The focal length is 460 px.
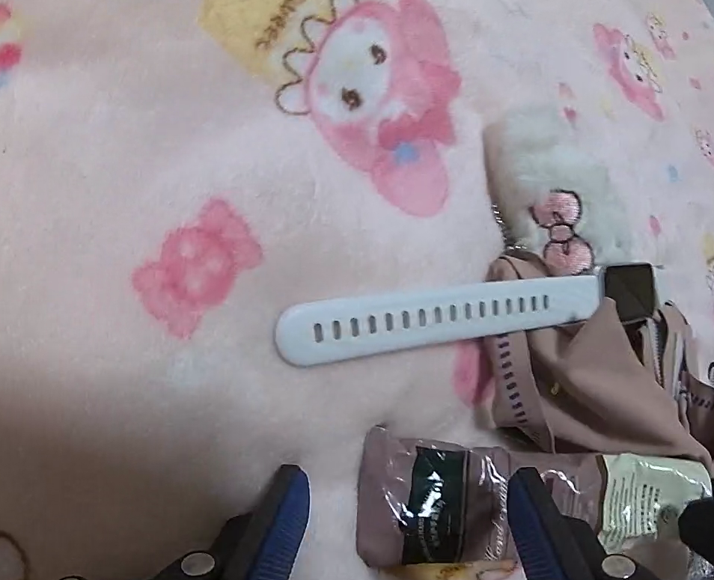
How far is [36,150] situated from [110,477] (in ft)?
0.24

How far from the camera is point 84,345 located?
81 millimetres

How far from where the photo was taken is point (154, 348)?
0.09 m

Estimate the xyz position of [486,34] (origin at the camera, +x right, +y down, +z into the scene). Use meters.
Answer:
(0.052, -0.114, 0.173)

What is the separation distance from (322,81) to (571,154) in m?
0.10

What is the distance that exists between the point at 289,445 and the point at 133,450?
0.04 metres

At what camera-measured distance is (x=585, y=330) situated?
0.467 ft

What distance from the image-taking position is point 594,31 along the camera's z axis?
0.894ft

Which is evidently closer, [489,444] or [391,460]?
[391,460]

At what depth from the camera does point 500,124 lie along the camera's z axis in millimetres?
171

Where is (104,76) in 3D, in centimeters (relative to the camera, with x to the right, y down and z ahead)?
(-6.4, -5.5, 9.4)

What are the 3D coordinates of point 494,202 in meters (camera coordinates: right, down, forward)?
(0.052, -0.035, 0.170)

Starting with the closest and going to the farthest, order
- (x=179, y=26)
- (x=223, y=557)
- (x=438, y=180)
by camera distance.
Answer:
(x=223, y=557)
(x=179, y=26)
(x=438, y=180)

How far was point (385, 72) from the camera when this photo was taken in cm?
14.3

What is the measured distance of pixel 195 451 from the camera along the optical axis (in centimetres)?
8.8

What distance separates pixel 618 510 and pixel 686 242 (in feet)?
0.82

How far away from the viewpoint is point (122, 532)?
75 millimetres

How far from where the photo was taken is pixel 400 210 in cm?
14.0

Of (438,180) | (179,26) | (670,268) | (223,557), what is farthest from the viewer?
(670,268)

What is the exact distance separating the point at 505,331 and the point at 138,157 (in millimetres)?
116

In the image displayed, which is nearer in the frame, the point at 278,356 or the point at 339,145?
the point at 278,356

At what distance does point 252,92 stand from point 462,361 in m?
0.10

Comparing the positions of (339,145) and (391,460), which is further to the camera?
(339,145)
